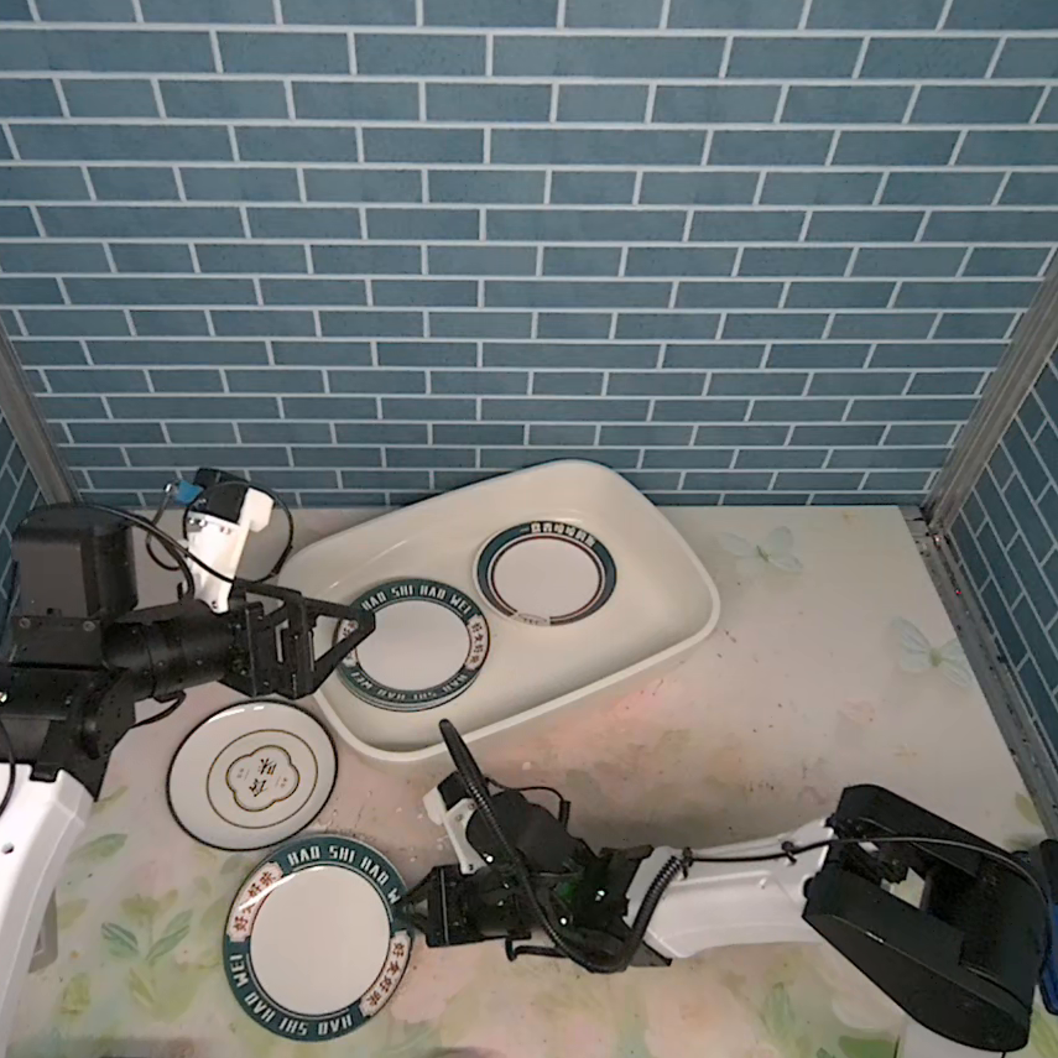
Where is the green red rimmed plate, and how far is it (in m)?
(543, 574), 1.164 m
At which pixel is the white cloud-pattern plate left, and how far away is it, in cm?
(245, 776), 97.5 cm
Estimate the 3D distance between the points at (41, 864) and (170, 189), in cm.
73.1
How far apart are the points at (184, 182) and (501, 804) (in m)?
0.69
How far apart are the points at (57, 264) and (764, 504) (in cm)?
93.3
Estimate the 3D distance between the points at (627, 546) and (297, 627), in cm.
66.8
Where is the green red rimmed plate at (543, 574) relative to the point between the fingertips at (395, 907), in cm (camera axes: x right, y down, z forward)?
16.3, -31.8, 31.0
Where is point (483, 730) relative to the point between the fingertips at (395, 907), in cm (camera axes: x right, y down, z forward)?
8.3, -15.6, 6.4
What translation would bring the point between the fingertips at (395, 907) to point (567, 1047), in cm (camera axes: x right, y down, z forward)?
15.7, 11.0, -4.1
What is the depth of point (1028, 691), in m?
1.10
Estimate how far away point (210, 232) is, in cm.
96.2
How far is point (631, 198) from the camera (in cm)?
93.6
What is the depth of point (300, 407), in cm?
113.5
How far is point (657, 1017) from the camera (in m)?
0.83
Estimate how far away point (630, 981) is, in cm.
85.2
